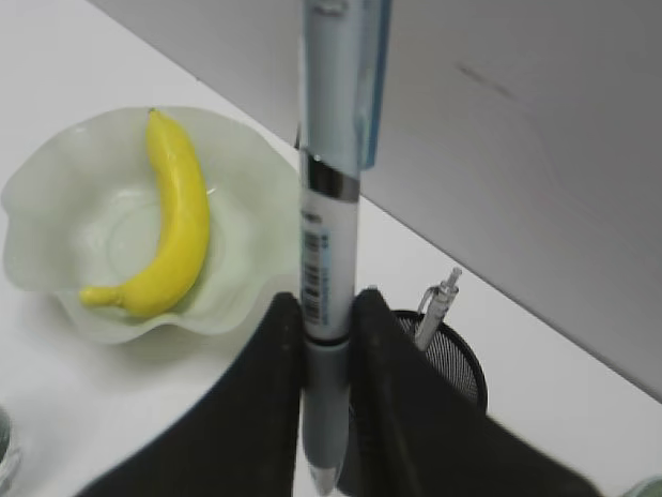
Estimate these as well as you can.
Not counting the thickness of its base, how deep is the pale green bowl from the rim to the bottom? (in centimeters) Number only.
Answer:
5
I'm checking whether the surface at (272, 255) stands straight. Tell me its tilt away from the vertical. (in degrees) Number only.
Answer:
37
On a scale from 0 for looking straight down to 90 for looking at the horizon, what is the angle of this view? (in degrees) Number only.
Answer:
38
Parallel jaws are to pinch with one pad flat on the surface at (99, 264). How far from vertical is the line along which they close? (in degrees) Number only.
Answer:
4
